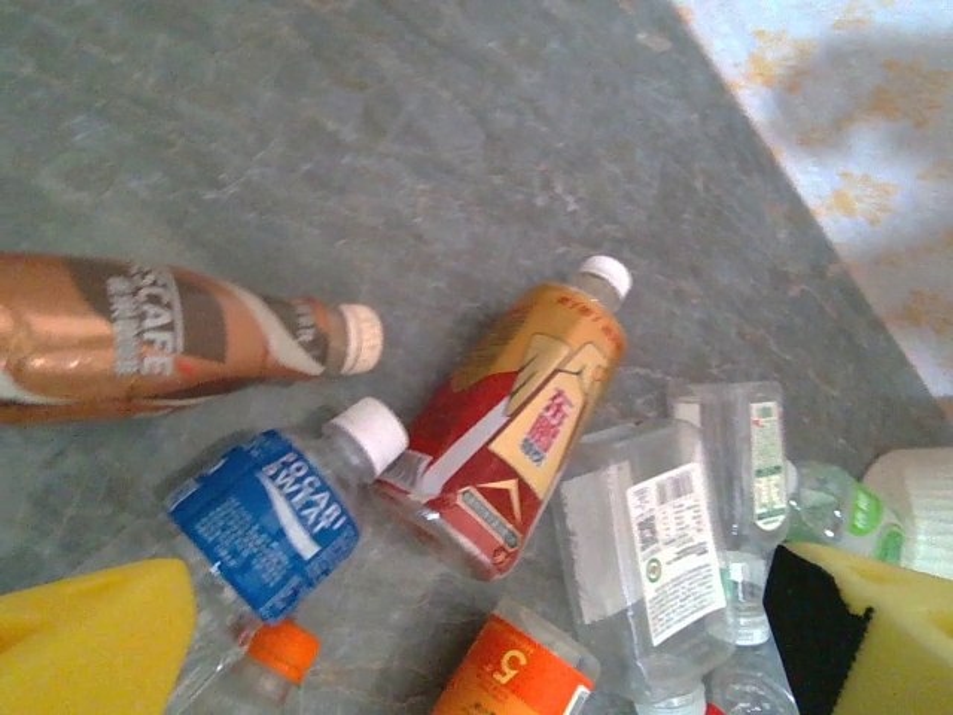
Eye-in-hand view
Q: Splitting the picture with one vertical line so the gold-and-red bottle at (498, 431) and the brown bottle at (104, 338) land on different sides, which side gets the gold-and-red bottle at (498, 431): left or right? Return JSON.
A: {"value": "right"}
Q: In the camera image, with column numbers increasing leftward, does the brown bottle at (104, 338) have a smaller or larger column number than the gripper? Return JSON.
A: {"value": "larger"}
